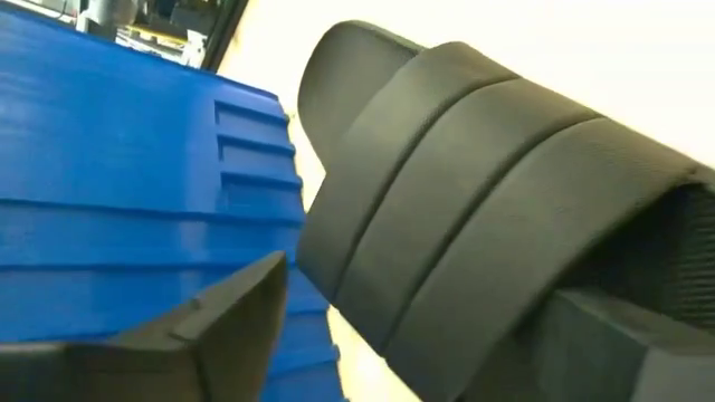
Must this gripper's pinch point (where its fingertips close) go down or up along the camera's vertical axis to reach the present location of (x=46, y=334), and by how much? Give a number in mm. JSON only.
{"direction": "down", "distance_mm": 31}

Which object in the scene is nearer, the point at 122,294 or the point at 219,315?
the point at 219,315

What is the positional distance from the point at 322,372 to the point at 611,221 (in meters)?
0.177

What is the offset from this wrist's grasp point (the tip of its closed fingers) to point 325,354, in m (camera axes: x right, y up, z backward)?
(-0.031, -0.069, -0.102)

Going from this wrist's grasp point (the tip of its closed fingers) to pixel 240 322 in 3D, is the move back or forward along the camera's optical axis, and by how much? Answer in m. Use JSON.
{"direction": "back", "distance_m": 0.035}

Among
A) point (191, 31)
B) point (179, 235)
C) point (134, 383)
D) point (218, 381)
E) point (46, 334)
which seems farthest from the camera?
point (191, 31)

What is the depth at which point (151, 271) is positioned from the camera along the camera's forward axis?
17.3cm

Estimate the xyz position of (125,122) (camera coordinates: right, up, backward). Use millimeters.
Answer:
(-139, 48, -212)

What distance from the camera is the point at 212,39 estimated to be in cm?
42.3

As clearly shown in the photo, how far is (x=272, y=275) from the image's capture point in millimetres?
91

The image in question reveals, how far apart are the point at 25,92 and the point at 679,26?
289mm

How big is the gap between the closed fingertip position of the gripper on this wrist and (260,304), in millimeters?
42

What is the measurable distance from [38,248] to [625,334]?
0.664ft

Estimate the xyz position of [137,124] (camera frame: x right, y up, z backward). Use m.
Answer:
(-0.134, 0.048, -0.216)

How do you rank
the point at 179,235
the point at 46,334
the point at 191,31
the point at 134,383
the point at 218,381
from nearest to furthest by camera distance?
the point at 134,383
the point at 218,381
the point at 46,334
the point at 179,235
the point at 191,31

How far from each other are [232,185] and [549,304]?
0.202 m

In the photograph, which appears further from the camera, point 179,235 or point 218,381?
point 179,235

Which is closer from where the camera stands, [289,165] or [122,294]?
[122,294]

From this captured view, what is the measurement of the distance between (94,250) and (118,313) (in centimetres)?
3.2

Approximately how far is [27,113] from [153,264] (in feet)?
0.333

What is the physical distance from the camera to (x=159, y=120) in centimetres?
22.7

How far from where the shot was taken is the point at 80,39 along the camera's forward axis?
0.750 feet

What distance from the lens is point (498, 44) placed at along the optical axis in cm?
16.9

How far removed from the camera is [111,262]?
0.535 feet

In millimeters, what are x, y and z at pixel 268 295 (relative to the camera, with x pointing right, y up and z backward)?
(-23, -23, -90)

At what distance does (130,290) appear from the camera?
163 mm

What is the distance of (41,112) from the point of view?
7.30 inches
